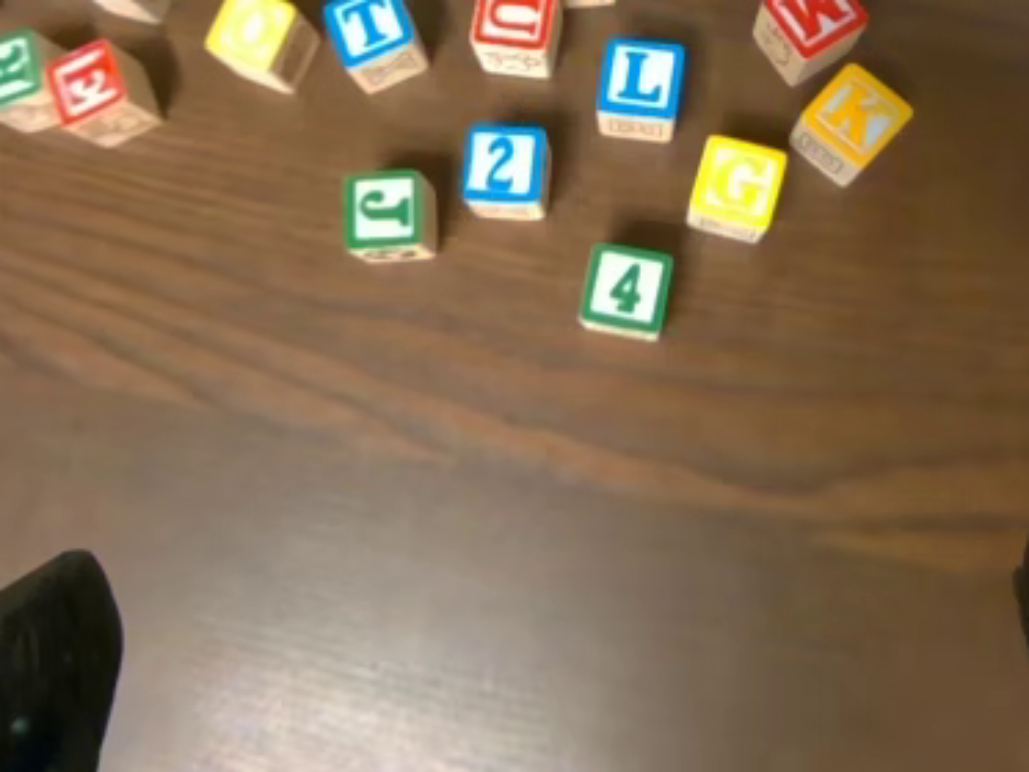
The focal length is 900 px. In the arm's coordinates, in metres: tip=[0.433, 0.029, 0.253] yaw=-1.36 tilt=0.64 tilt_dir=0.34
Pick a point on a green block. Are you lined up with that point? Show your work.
Green block: at (630, 271)
Going straight down, the gripper lands at: (603, 496)
Offset right in the image ~ 0.011 m
Offset up in the image ~ 0.082 m
Image right, in the arm's axes = (cos(yaw), sin(yaw)) = (cos(-1.36), sin(-1.36)) = (0.209, -0.978)
Image up, in the arm's axes = (-sin(yaw), cos(yaw)) = (0.978, 0.209)
Move = offset right * image right + offset up * image up = 0.011 * (0.209, -0.978) + 0.082 * (0.978, 0.209) = (0.082, 0.006) m
New position = tip + move = (0.433, 0.029) + (0.082, 0.006) = (0.515, 0.035) m
Length of the move = sqrt(0.082**2 + 0.006**2) = 0.082 m
Lined up (within 0.02 m)? 0.082 >= 0.02, so no
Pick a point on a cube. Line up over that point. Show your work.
Cube: at (371, 28)
Going straight down, the gripper lands at: (603, 496)
Offset right in the image ~ -0.090 m
Offset up in the image ~ 0.182 m
Image right, in the arm's axes = (cos(yaw), sin(yaw)) = (cos(-1.36), sin(-1.36)) = (0.209, -0.978)
Image up, in the arm's axes = (-sin(yaw), cos(yaw)) = (0.978, 0.209)
Move = offset right * image right + offset up * image up = -0.090 * (0.209, -0.978) + 0.182 * (0.978, 0.209) = (0.159, 0.126) m
New position = tip + move = (0.433, 0.029) + (0.159, 0.126) = (0.592, 0.155) m
Length of the move = sqrt(0.159**2 + 0.126**2) = 0.203 m
Lined up already (within 0.02 m)? 0.203 >= 0.02, so no
